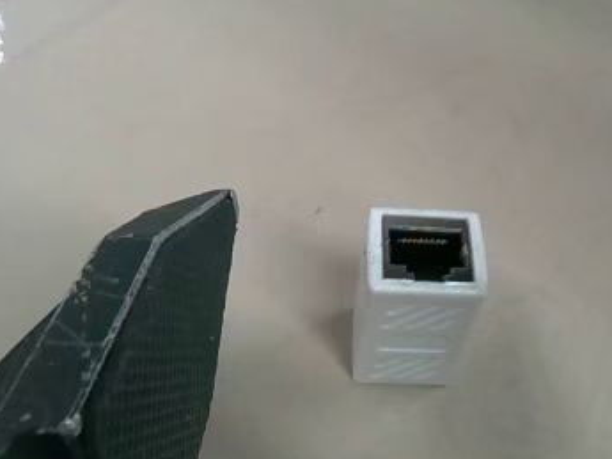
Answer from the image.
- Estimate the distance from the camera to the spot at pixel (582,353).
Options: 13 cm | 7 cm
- 13 cm
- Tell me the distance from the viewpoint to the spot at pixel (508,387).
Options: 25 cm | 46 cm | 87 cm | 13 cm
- 13 cm
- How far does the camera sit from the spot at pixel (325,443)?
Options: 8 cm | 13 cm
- 13 cm
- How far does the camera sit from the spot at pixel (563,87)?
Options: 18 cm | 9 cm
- 18 cm
